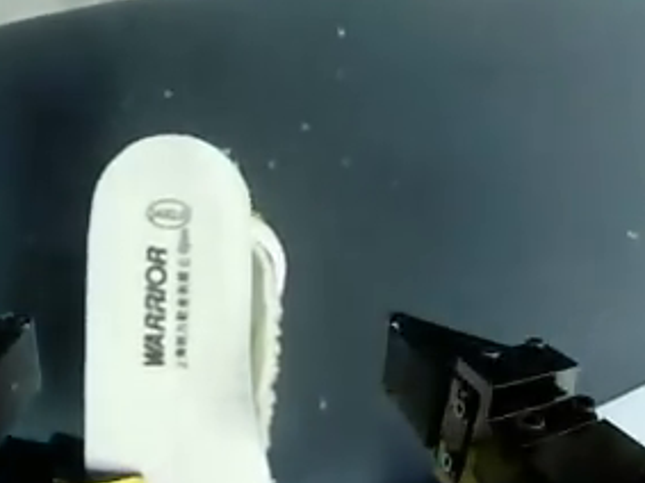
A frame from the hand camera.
(1) Find the difference in distance from the camera, point 368,434 versus point 131,285. Measure in centimeters.
Solution: 21.1 centimetres
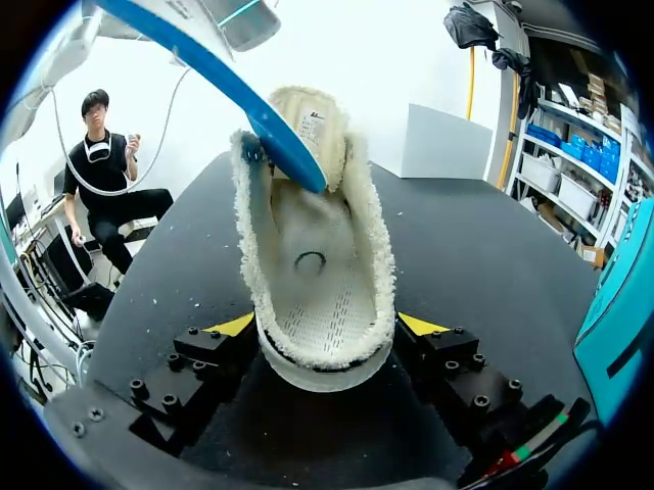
(2) Find the difference in distance from the camera, point 391,167 versus point 477,296. Measure in centimeters.
Solution: 24.4 centimetres
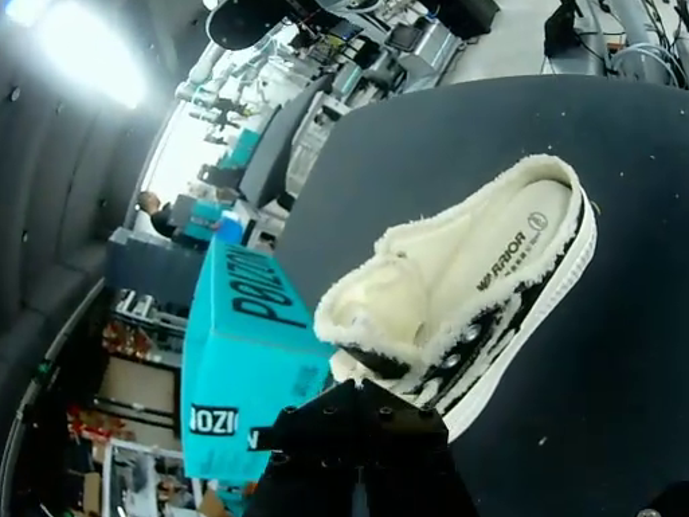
(3) Find the difference in distance from the camera, point 364,42 versus point 516,216. Measure in centimeters.
Solution: 165.0 centimetres
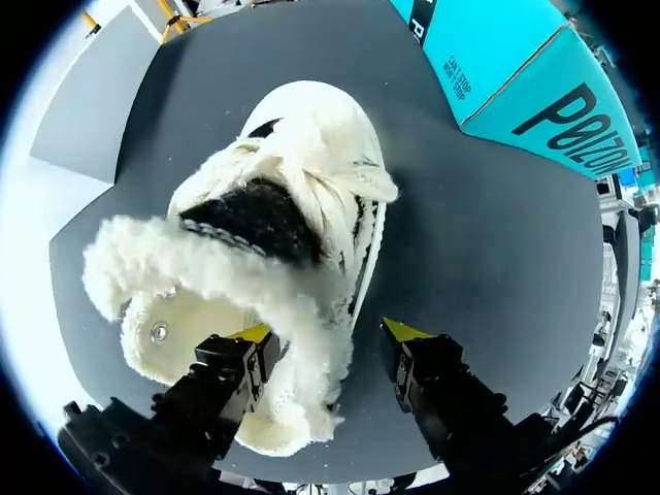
(4) Find the difference in distance from the camera, point 432,191 versus point 233,349. Measure in centimeters.
Solution: 8.4 centimetres
